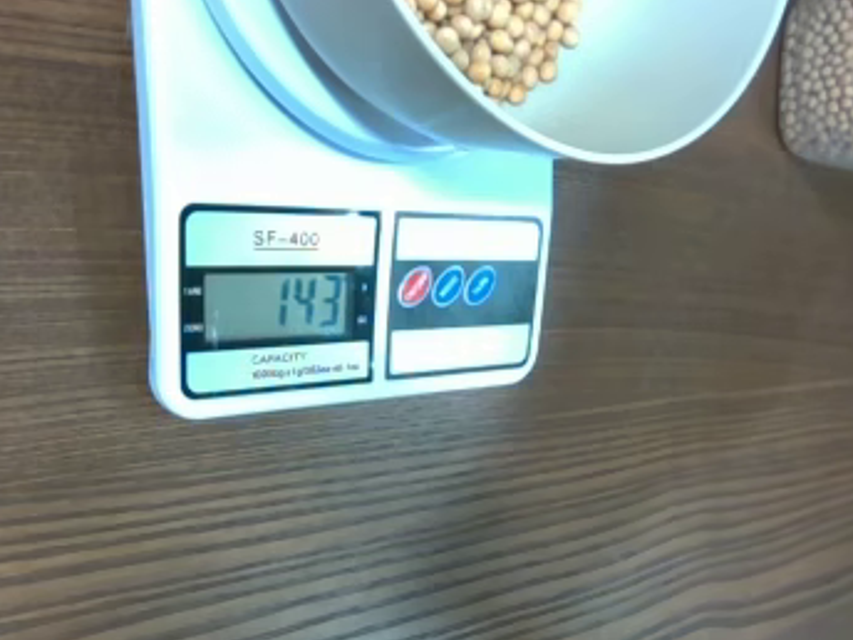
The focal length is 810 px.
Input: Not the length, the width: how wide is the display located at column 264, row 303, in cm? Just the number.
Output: 1.9
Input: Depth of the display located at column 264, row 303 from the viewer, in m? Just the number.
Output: 0.241
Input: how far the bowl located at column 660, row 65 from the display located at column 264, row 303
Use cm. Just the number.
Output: 13.6
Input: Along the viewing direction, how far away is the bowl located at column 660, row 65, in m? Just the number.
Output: 0.235
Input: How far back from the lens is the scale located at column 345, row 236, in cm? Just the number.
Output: 25.1
